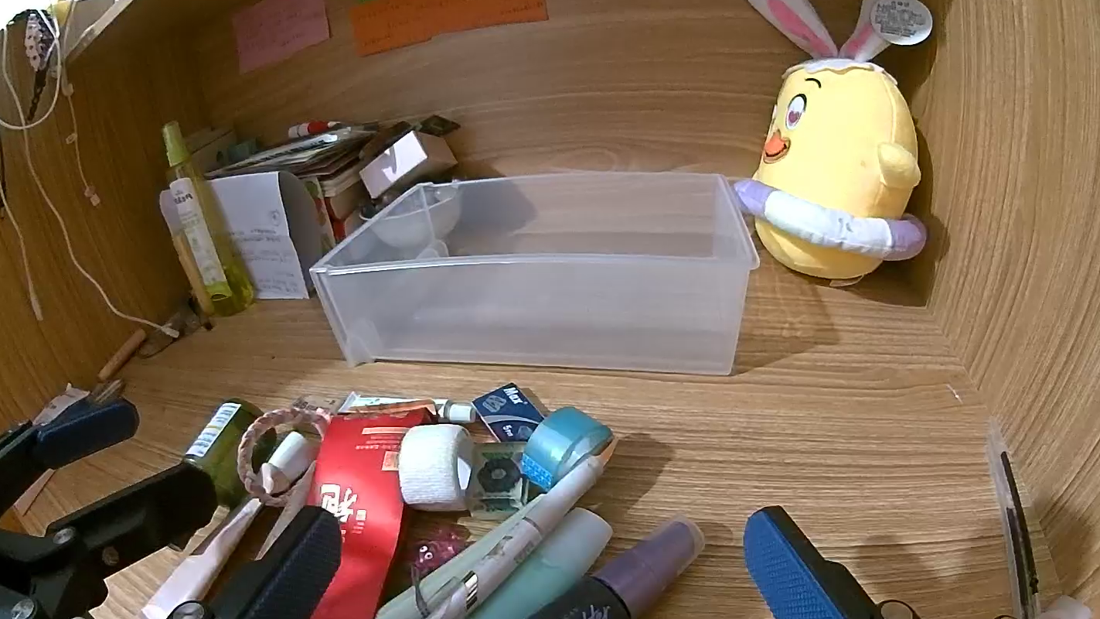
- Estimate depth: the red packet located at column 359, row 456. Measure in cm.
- Approx. 21.4 cm
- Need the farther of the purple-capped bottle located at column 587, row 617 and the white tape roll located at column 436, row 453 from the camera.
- The white tape roll
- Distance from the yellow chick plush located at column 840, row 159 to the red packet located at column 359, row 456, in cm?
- Approx. 33.9 cm
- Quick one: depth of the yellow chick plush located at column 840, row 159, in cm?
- Approx. 24.6 cm
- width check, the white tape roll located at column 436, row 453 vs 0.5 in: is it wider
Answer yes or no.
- Yes
